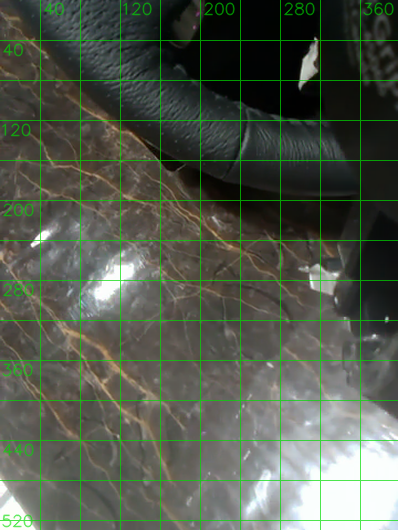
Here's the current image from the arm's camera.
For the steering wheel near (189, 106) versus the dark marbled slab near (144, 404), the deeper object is the dark marbled slab.
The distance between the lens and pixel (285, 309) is 28 centimeters.
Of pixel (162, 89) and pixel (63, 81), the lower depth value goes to pixel (162, 89).
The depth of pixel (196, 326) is 29 centimeters.
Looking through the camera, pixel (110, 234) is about 33 centimeters away.
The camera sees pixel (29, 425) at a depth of 31 centimeters.
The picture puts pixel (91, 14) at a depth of 16 centimeters.
